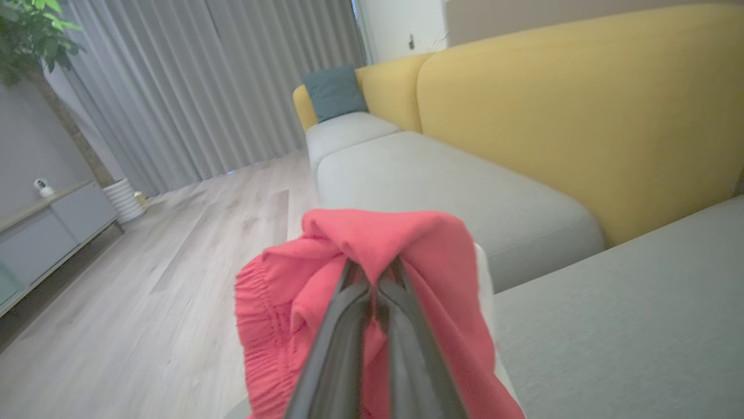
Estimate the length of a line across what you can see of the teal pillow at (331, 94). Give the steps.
Physical size ≈ 43.8 cm
Edges: (311, 101), (358, 86)
Size in pixels = sqrt((358 - 311)^2 + (101 - 86)^2) = 49 px
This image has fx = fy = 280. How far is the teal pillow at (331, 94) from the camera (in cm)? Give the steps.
Distance = focal length * physical size / size in pixels = 280 * 43.8 / 49 = 250.3 cm
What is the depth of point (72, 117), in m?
2.528
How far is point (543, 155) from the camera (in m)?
0.733
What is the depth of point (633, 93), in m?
0.489
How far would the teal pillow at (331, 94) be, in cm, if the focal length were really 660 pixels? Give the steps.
Distance = focal length * physical size / size in pixels = 660 * 43.8 / 49 = 590.0 cm
